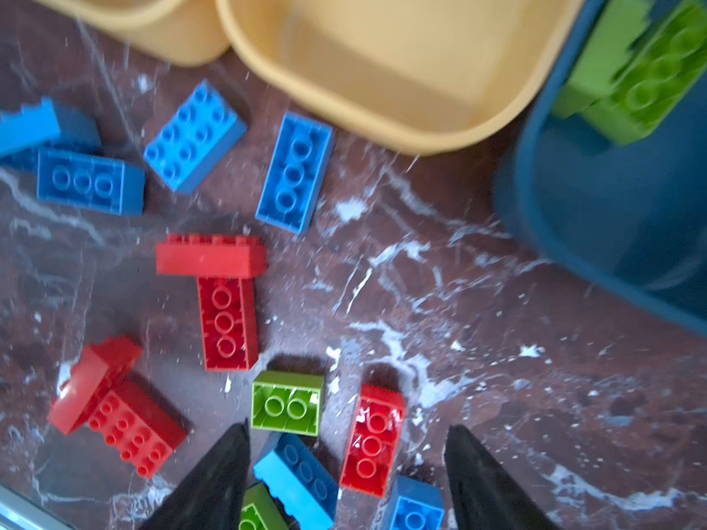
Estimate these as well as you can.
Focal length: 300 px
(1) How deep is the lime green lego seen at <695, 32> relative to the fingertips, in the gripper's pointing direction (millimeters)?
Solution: about 133 mm
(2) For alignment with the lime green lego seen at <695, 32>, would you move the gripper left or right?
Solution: right
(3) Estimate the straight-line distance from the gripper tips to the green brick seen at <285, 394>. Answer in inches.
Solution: about 5.1 in
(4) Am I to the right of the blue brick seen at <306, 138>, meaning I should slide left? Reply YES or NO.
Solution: YES
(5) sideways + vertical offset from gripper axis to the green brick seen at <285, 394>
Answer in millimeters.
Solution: left by 39 mm, then down by 84 mm
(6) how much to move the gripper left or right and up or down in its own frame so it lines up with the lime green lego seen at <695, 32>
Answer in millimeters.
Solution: right by 191 mm, then up by 121 mm
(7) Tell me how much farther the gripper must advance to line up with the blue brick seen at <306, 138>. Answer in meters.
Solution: about 0.141 m
